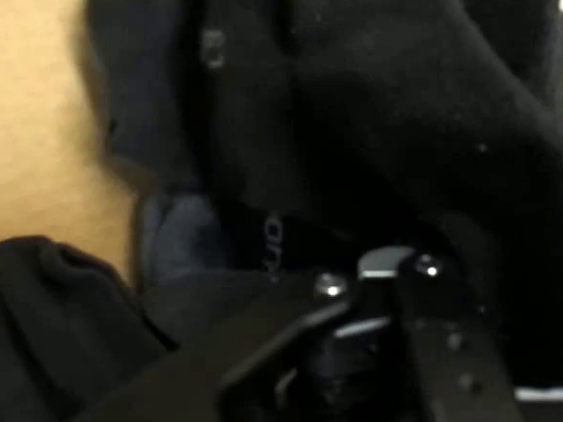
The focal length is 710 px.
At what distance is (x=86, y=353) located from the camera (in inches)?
9.48

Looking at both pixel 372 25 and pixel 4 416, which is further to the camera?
pixel 4 416

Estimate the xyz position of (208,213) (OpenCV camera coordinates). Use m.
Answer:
(-0.021, 0.001, 0.213)

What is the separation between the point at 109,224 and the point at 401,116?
0.142 m

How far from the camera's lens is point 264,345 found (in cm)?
10.7

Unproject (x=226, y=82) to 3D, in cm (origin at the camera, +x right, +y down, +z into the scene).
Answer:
(-1.4, -3.4, 18.6)

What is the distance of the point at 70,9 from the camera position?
21.7 centimetres

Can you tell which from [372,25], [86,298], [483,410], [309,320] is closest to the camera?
[483,410]

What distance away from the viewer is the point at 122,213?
24.6 cm

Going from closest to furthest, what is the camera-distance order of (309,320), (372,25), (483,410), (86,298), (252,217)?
(483,410) < (309,320) < (372,25) < (252,217) < (86,298)

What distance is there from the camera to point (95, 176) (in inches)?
9.45

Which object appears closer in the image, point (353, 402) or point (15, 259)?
point (353, 402)

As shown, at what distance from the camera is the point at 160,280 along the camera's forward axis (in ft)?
0.757

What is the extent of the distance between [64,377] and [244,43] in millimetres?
129

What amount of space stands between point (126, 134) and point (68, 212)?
4.9cm

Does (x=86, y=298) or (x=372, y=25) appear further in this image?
(x=86, y=298)

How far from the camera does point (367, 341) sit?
0.114 meters

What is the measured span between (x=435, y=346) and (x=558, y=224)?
0.033 meters

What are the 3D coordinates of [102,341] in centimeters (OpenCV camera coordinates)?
(-5.9, 4.3, 24.2)

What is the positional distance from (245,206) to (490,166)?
0.293 ft

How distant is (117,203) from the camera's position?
0.244m

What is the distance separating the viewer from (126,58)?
20.7 cm
